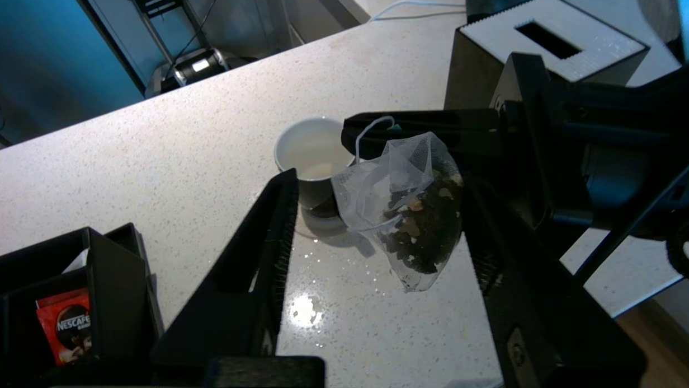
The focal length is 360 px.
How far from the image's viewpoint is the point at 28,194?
51.1 centimetres

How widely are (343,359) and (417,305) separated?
0.09 meters

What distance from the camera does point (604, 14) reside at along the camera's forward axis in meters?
0.64

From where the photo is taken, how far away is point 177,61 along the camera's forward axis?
1.27 m

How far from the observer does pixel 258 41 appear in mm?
1693

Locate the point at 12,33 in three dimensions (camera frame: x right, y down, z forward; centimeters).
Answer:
(-116.5, -56.0, 129.8)

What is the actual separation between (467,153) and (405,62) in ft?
1.60

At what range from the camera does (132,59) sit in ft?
5.18

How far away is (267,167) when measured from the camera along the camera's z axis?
503mm

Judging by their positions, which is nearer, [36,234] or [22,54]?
[36,234]

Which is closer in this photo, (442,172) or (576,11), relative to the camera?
(442,172)

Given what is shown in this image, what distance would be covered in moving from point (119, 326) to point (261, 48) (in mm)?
1624

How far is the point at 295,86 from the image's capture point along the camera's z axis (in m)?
0.60

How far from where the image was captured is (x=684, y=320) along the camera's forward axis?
39.91 inches

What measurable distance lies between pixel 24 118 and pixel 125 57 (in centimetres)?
47.6

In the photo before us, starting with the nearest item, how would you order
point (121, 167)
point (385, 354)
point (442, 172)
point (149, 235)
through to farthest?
point (442, 172), point (385, 354), point (149, 235), point (121, 167)

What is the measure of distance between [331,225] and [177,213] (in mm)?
205

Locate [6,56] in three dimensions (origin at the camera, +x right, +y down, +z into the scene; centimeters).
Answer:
(-122.3, -49.7, 133.8)

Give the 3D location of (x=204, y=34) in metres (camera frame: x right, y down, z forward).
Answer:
(-0.513, -0.585, 1.350)

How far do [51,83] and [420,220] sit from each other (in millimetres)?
1862

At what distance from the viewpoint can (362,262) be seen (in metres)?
0.41

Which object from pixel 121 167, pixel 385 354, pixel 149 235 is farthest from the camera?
pixel 121 167

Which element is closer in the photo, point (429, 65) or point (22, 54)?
point (429, 65)
